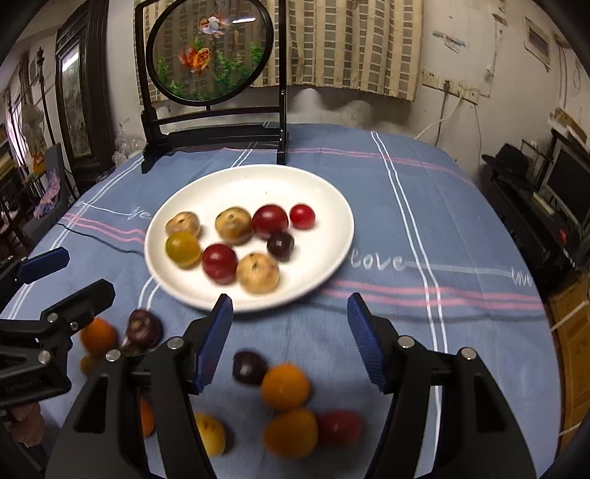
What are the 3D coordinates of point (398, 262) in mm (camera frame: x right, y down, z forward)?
(120, 27, 246)

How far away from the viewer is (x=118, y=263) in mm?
244

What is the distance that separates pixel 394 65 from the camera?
67.5 cm

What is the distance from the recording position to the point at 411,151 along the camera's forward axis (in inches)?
18.70

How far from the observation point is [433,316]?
193 mm

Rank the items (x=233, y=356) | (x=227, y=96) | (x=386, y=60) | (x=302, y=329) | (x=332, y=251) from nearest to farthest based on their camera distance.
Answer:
1. (x=233, y=356)
2. (x=302, y=329)
3. (x=332, y=251)
4. (x=227, y=96)
5. (x=386, y=60)

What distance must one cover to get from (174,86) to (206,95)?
3.55 inches

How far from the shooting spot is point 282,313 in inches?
8.21

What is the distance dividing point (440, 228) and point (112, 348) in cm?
43.7

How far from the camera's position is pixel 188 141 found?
0.478m

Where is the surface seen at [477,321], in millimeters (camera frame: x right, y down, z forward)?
(199, 88, 176)

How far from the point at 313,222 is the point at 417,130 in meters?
1.020

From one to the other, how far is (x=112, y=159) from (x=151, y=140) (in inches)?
38.87

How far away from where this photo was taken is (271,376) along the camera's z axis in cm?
14.3

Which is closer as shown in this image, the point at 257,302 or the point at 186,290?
the point at 257,302

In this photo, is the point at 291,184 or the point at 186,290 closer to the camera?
the point at 186,290

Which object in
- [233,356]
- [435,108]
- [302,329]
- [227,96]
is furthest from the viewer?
[435,108]

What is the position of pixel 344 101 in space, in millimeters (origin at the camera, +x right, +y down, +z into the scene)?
(236, -654, 924)

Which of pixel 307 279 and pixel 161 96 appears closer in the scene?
pixel 307 279

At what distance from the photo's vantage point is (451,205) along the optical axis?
0.324 m

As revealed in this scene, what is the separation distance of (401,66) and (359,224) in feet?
2.858

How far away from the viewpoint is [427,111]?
0.846 m

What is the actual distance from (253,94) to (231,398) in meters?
1.173
